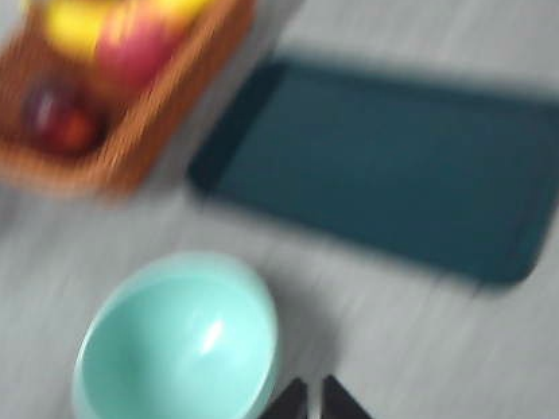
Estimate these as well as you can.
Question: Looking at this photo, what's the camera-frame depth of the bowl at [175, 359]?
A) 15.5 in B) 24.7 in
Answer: A)

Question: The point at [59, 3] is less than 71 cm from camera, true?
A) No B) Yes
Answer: B)

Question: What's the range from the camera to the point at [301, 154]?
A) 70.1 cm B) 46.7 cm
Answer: B)

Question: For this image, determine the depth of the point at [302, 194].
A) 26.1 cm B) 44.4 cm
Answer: B)

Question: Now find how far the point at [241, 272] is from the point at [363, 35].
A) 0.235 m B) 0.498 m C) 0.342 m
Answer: A)

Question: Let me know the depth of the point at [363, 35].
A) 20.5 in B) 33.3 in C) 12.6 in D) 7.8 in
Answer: A)

